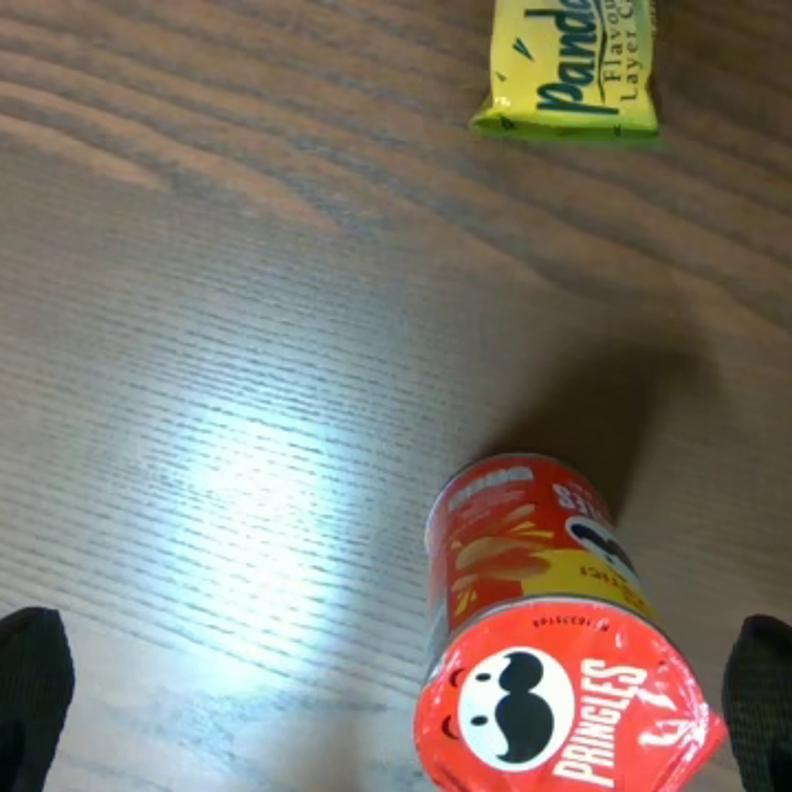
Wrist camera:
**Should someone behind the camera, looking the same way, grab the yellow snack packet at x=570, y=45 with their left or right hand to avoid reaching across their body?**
Right.

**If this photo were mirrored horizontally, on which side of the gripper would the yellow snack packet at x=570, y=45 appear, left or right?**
Left.

